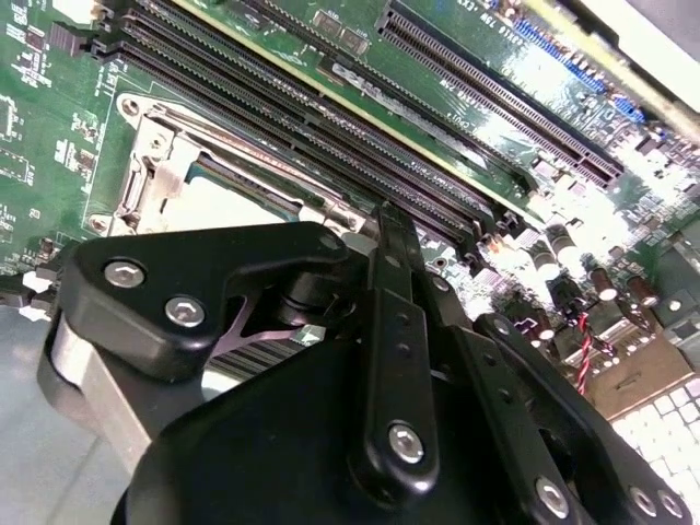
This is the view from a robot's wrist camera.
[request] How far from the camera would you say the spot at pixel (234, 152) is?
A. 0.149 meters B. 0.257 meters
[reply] A.
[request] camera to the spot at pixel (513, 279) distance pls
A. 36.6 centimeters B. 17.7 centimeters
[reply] B.
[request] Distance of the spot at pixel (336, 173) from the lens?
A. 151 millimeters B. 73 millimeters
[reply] A.
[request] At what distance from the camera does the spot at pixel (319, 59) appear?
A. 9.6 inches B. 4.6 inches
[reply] B.
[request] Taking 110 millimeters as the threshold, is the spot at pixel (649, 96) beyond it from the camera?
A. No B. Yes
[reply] A.
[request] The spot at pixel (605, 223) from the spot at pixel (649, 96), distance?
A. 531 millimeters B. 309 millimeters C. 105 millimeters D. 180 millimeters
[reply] C.
